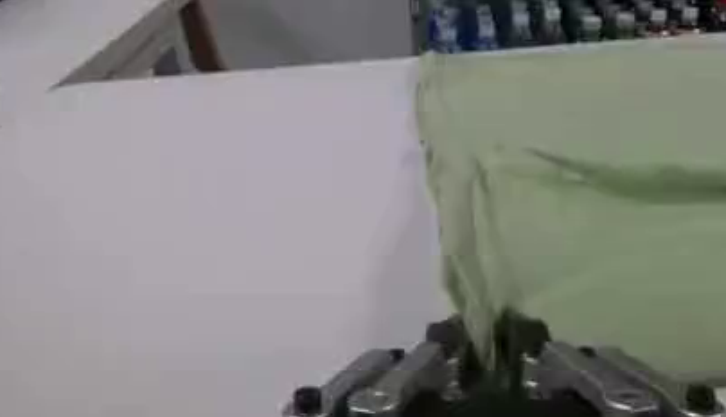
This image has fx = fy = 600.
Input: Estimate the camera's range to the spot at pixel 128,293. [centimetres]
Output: approx. 25.8 cm
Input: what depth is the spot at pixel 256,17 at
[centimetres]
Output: approx. 179.9 cm
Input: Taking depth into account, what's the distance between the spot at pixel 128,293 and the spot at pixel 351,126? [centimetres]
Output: approx. 15.5 cm
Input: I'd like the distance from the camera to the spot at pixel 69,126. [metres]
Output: approx. 0.396 m
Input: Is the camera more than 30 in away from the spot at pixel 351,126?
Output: no
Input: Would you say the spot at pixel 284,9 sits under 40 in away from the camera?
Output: no
